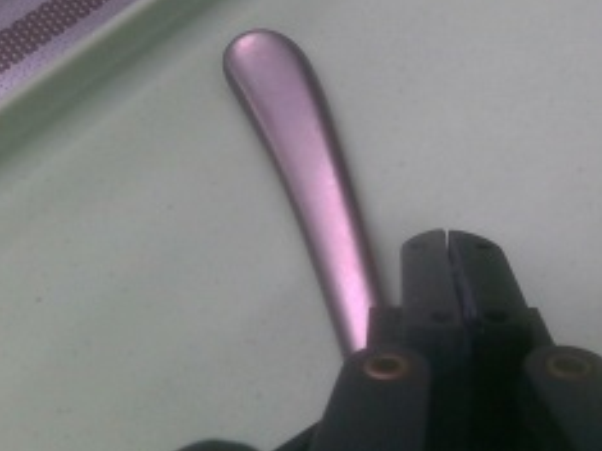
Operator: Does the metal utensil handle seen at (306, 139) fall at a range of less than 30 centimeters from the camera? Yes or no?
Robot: Yes
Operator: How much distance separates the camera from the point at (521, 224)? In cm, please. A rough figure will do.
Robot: 11 centimeters
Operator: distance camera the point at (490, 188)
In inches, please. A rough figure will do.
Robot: 5 inches
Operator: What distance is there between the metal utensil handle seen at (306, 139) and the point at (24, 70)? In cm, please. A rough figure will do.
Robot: 7 centimeters
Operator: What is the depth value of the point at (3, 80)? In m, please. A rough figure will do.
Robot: 0.15 meters
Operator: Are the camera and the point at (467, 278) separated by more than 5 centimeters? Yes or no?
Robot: Yes
